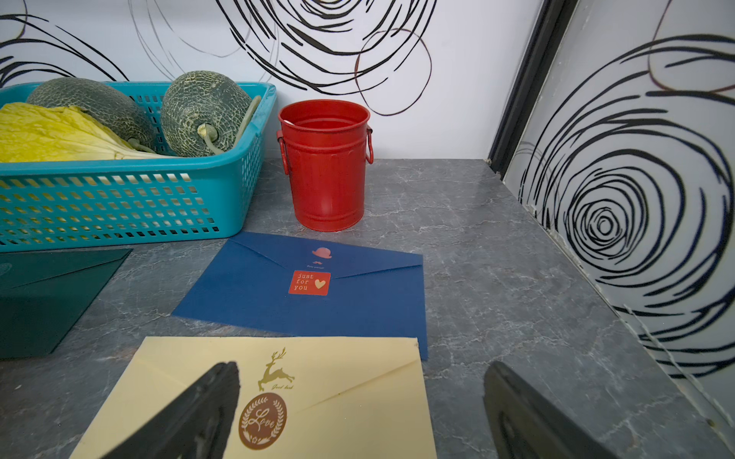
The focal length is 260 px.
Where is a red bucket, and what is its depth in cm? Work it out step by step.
Position in the image: (325, 178)
Endpoints: (283, 166), (365, 164)
Span in pixels = √((365 - 283)² + (166 - 164)²) = 82 px
Actual span ≈ 9.0 cm
Distance = focal length · actual span / span in pixels = 260 · 9.0 / 82 = 28.5 cm
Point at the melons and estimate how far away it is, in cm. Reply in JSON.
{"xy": [203, 112], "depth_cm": 30.5}
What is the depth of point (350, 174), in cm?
27.8
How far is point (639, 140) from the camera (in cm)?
27.5
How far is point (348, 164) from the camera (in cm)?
26.8
